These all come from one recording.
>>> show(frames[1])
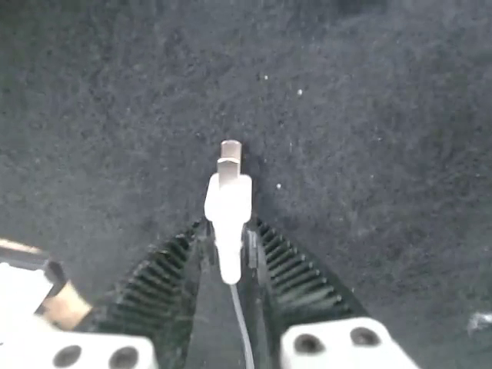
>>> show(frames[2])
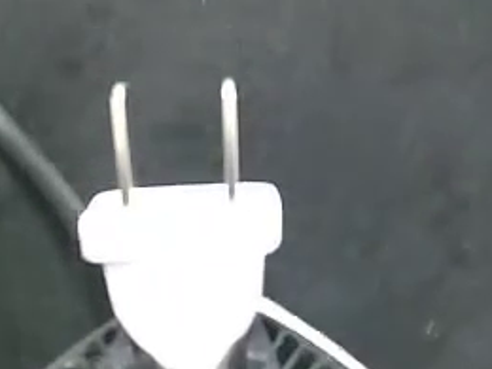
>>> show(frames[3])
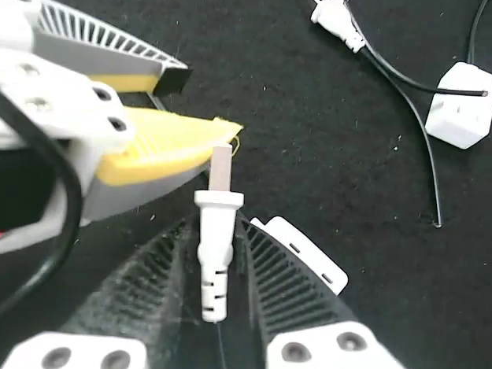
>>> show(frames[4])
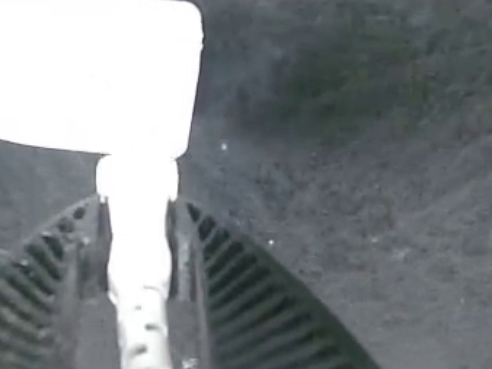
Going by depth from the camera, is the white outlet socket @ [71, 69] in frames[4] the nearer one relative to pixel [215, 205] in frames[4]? Yes
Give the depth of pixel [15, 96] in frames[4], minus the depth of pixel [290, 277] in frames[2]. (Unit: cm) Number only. -4.9
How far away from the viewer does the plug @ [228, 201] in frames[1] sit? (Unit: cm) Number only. 11.6
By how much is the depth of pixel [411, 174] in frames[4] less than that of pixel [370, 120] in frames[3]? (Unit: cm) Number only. 6.6
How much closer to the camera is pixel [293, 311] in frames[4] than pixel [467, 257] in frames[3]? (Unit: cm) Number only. 10.9
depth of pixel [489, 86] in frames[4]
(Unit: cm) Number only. 14.8
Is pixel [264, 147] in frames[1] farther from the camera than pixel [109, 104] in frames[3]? Yes
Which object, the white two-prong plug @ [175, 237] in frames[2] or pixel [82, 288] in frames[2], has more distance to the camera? pixel [82, 288] in frames[2]
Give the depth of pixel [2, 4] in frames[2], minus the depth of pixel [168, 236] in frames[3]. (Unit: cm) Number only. 8.0
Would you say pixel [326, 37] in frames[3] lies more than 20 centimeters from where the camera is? Yes
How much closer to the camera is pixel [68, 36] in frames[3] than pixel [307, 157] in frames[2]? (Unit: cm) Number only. 7.5
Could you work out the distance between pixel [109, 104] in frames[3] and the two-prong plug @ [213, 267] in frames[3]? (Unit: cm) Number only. 5.8
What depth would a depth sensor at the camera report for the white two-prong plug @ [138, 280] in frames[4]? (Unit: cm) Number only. 12.1
